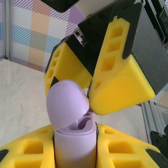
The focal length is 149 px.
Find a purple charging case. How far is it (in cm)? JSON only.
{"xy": [73, 143], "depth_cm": 6.2}
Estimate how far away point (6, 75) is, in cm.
64.1
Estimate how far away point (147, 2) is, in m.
0.10
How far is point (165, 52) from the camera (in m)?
0.10
